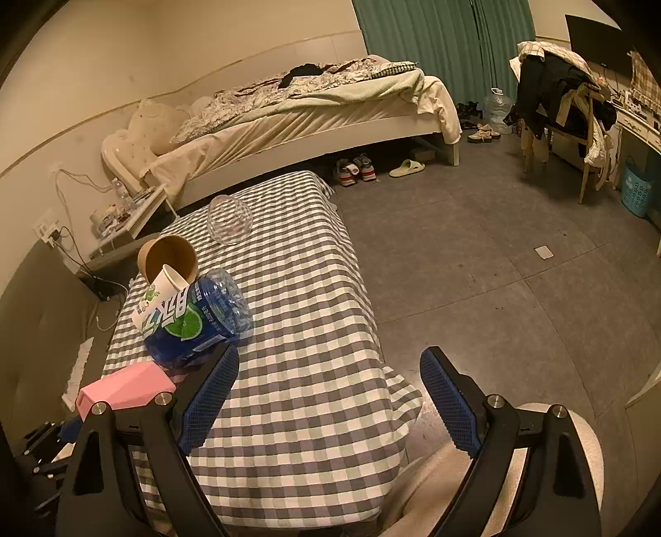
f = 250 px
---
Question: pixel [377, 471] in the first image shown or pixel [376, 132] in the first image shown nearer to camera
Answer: Pixel [377, 471] in the first image shown.

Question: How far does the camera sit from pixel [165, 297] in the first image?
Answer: 0.245 metres.

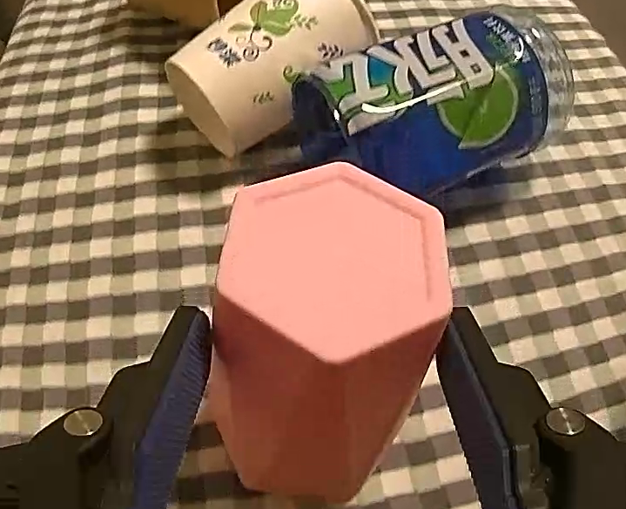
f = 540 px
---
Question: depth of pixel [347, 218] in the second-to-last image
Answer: 1.250 metres.

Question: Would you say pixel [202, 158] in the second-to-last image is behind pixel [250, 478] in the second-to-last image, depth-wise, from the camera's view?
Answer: Yes.

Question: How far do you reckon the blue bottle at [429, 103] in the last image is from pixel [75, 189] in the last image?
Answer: 0.165 metres.

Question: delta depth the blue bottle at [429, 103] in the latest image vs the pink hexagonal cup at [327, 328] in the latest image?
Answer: 0.081 metres.

